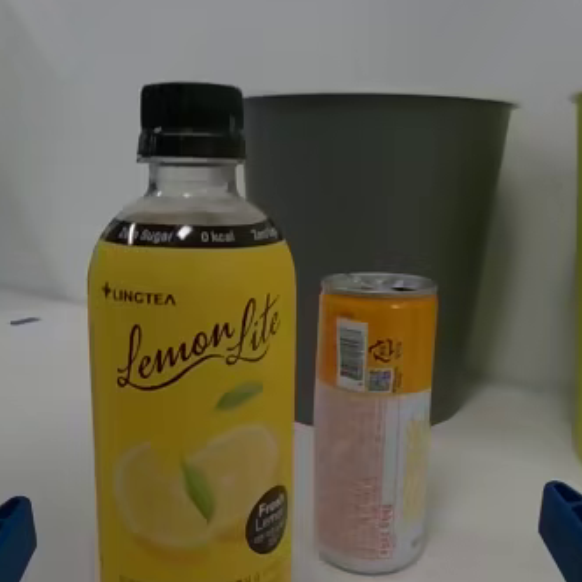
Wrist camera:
To pick up the small orange can, how wide is it across, in mm? Roughly is fine. Use a full sentence.
To fit around the small orange can, the fingers should spread 52 mm.
what depth is the small orange can at
Report lengths in mm. Roughly is fine. Use a full sentence.
The distance between the camera and the small orange can comes out to 296 mm.
How long is the small orange can, as best you can tell, in mm? Roughly is fine. Use a full sentence.
The estimated length of the small orange can is 137 mm.
If you stretched a string from the small orange can at pixel (372, 423) straight to the yellow plastic bottle at pixel (193, 447), how long would it be, in mm? Roughly is fine. Use a full sentence.
The distance from the small orange can to the yellow plastic bottle is 123 mm.
Give me the depth of the gray bin. Report lengths in mm. Roughly is fine. Use a full sentence.
Looking through the camera, the gray bin is about 442 mm away.
